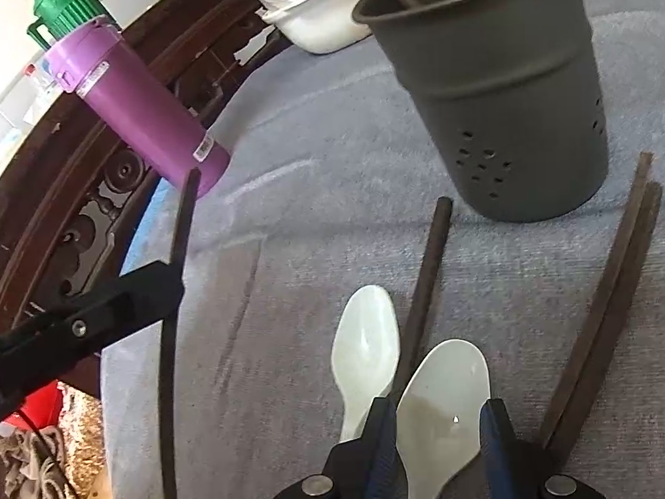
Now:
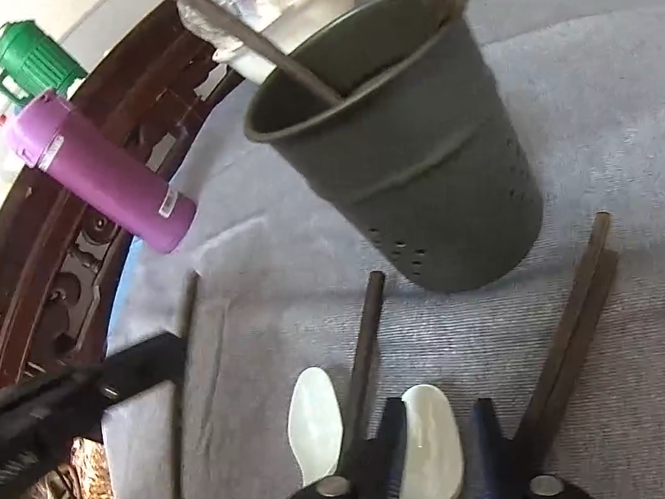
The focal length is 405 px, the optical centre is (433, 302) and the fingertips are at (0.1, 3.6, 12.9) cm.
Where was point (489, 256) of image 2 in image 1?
[568, 185]
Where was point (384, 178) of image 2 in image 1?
[487, 78]
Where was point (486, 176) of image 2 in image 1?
[578, 100]
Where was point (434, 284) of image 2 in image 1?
[507, 212]
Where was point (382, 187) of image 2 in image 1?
[483, 88]
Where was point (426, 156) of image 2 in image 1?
[529, 64]
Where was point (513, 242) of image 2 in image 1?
[590, 174]
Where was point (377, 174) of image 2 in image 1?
[481, 72]
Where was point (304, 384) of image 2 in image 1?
[359, 301]
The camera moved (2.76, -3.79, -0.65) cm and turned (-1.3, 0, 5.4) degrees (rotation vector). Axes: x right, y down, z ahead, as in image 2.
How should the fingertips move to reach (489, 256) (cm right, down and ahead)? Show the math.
Match in image 1: (568, 185)
Lens distortion: too large to triangulate
Depth ~ 15.9 cm
Right of the camera = (x - centre x) * depth / focal length = (489 - 433) * 15.9 / 405 = 2.2 cm
Down from the camera = (y - centre y) * depth / focal length = (256 - 302) * 15.9 / 405 = -1.8 cm
Offset = (right, down, depth) - fingertips = (2.2, -1.8, 15.9) - (0.1, 3.6, 12.9) = (2.1, -5.4, 3.0) cm
Is that point where the fingertips would close? no
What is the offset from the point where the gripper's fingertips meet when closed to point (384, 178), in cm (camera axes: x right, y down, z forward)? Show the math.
Match in image 1: (487, 78)
Lens distortion: too large to triangulate
Depth ~ 11.9 cm
Right of the camera ~ -1.5 cm
Down from the camera ~ -3.8 cm
Offset = (right, down, depth) - fingertips = (-1.5, -3.8, 11.9) - (0.1, 3.6, 12.9) = (-1.6, -7.4, -1.0) cm
Is that point where the fingertips would close? no
